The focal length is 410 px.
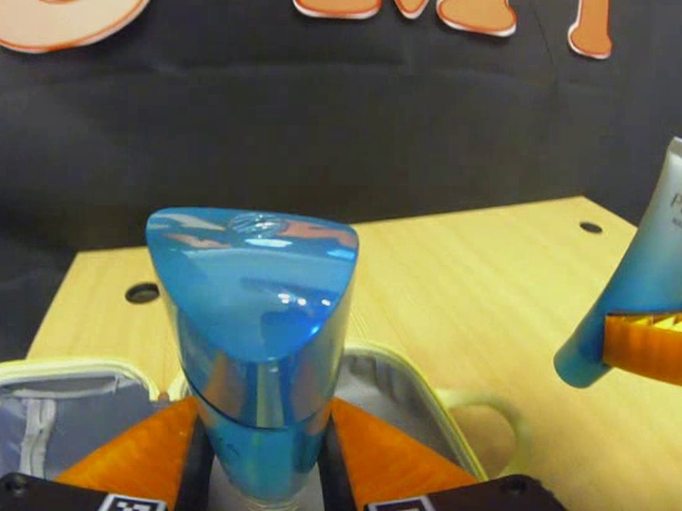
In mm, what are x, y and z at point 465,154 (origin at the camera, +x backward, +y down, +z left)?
(-721, -211, -245)

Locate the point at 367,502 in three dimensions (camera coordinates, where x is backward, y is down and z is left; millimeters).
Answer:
(-80, 68, -10)

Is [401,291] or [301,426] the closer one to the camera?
[301,426]

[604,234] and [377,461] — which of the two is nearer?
[377,461]

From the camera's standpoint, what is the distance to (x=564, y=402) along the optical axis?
404 millimetres

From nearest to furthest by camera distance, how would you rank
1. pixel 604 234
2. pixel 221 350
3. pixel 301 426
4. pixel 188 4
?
1. pixel 221 350
2. pixel 301 426
3. pixel 188 4
4. pixel 604 234

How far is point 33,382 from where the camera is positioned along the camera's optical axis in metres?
0.279

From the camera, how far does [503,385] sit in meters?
0.439

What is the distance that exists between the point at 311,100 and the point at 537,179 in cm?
57.5

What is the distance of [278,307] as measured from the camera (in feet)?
0.247

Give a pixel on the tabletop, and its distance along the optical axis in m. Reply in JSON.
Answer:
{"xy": [507, 314], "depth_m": 0.555}

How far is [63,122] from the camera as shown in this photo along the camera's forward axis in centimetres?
43.5

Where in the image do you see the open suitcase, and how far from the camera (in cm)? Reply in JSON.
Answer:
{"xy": [16, 415], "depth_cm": 24.7}

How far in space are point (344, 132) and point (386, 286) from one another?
280 mm

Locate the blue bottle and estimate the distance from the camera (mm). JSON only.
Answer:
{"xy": [255, 353], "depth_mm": 71}

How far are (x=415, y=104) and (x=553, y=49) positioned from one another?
34.2 cm

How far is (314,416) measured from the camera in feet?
0.321

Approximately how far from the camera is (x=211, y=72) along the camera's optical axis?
1.543 feet

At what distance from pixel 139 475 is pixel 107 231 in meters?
0.609

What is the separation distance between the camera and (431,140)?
0.675 metres
